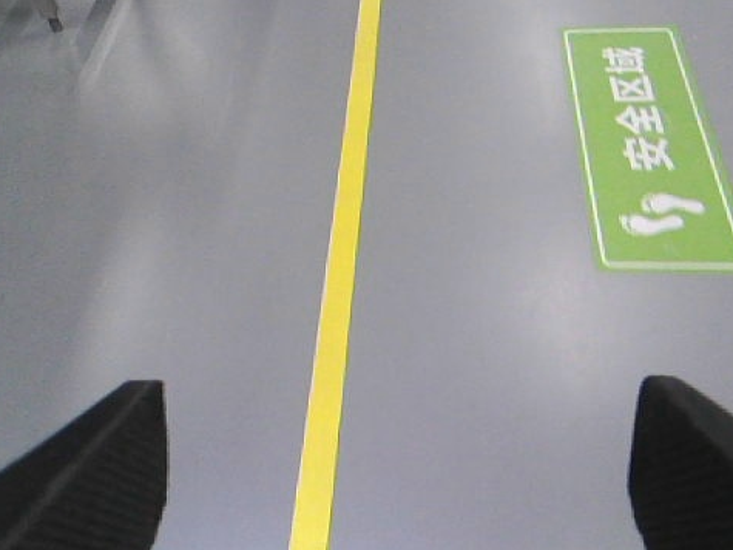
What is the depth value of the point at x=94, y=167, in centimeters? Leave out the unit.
167.0
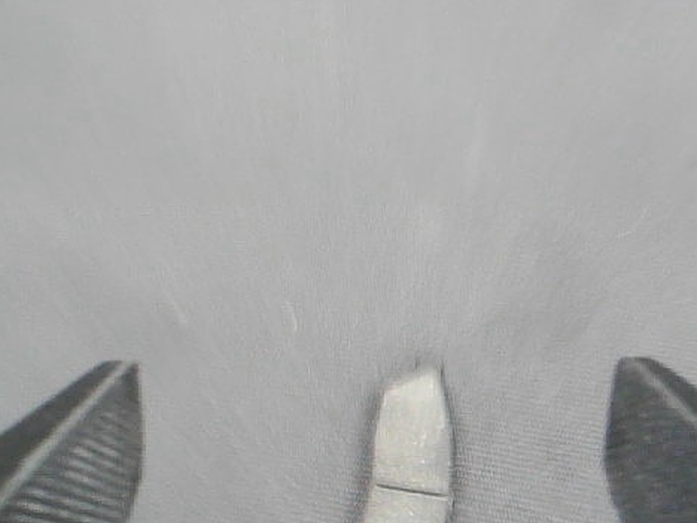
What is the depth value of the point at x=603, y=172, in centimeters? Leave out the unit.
38.6
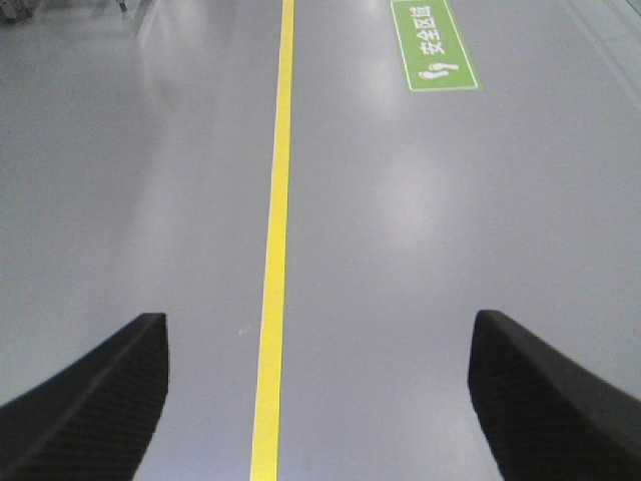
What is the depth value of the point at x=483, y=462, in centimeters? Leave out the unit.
104.1
